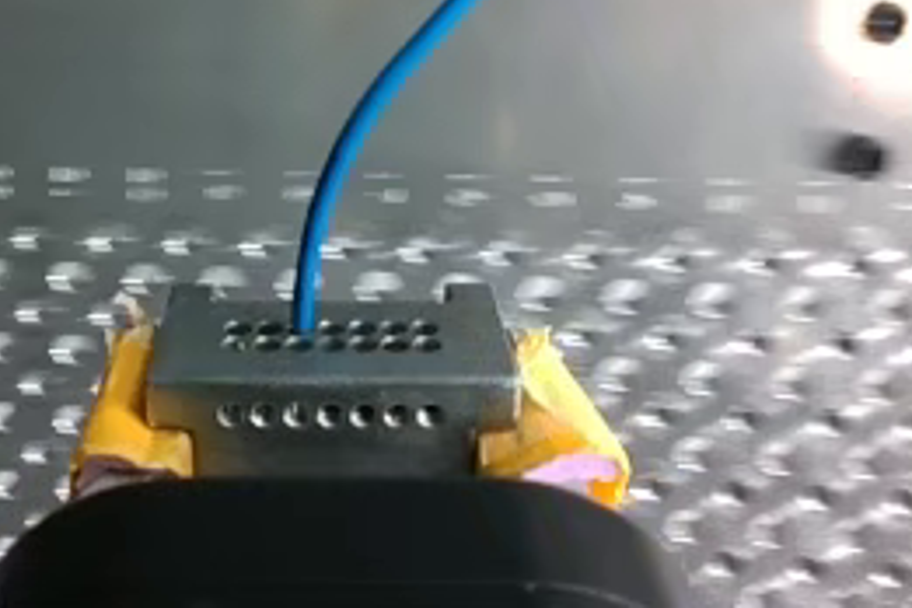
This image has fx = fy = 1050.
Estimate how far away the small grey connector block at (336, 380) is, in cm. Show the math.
Actual size ≈ 4.0 cm
Endpoints: (148, 380), (515, 380)
Apparent size = 515 − 148 = 367 px
Distance = focal length × actual size / apparent size = 1050 × 4.0 / 367 = 11.4 cm
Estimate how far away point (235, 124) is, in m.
0.26
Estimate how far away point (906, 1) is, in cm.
22.9
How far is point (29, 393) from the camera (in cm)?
28.1
